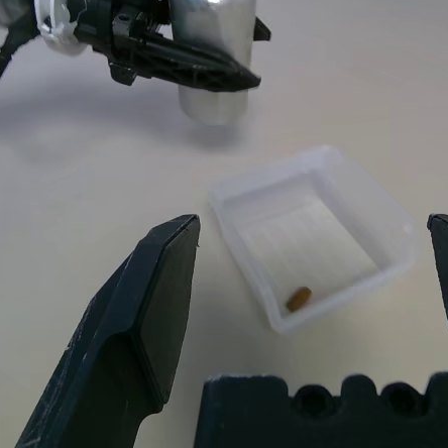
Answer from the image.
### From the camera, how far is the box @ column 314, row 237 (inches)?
Looks like 11.2 inches.

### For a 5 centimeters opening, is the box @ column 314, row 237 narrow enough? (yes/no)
no

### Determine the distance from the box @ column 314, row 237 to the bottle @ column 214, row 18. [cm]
Estimated: 15.5 centimeters.

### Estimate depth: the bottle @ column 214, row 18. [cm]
Close to 23.4 centimeters.

